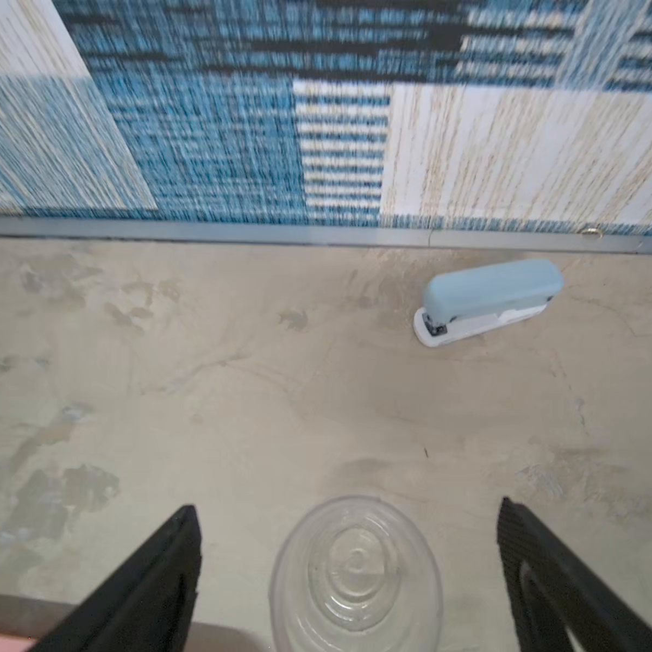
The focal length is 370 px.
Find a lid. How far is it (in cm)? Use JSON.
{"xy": [356, 582], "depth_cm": 20.9}
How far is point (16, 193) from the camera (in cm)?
34.3
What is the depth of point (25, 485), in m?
0.230
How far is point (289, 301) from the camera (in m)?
0.299
